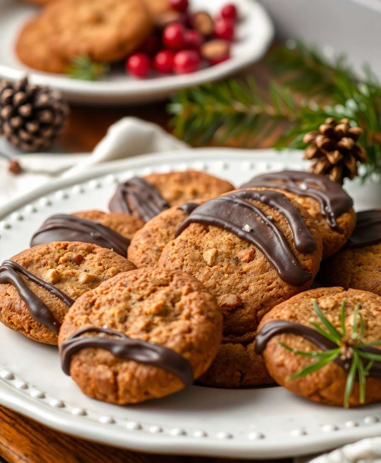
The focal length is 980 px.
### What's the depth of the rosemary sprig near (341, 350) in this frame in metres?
0.360 meters

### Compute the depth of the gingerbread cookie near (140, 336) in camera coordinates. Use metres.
0.368 meters

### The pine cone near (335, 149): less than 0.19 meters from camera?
nope

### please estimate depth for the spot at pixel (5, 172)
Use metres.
0.580 meters

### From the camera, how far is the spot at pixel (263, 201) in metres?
0.419 meters

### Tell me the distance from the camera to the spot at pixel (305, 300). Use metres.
0.388 meters

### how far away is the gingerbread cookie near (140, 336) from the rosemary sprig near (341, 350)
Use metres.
0.075 meters

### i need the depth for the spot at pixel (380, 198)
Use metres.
0.517 meters

